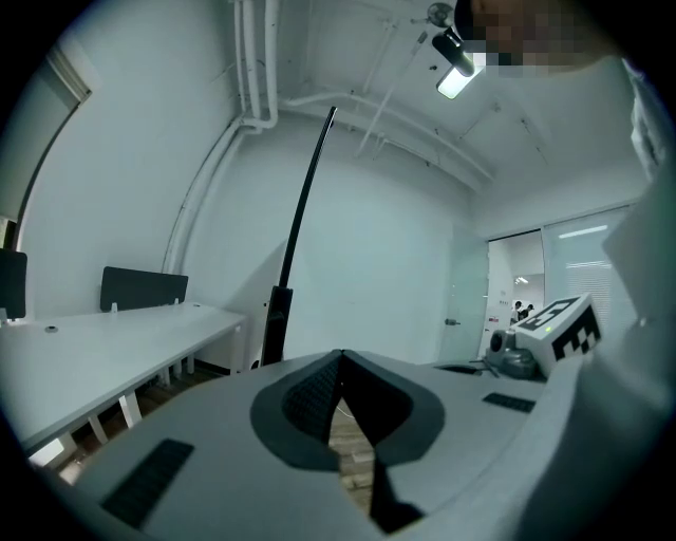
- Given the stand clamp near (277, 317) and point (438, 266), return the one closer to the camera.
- The stand clamp near (277, 317)
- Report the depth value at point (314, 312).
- Approx. 1.60 meters
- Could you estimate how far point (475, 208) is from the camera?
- Approx. 2.24 meters
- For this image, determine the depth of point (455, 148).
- Approx. 1.63 meters
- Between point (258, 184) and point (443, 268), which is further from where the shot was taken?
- Point (443, 268)
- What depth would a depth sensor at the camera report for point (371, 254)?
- Approx. 1.80 meters
